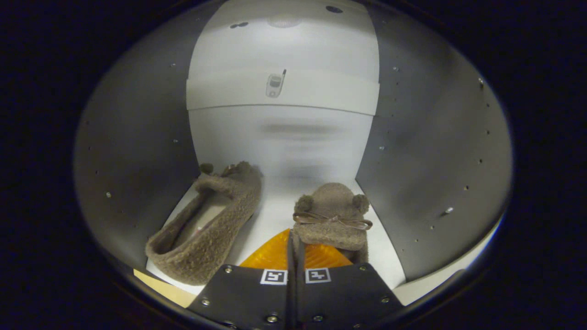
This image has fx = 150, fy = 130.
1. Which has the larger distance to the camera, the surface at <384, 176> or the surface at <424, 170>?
surface at <384, 176>
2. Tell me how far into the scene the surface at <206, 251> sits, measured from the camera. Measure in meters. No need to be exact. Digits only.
0.10
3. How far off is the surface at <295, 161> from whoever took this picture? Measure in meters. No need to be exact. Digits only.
0.28
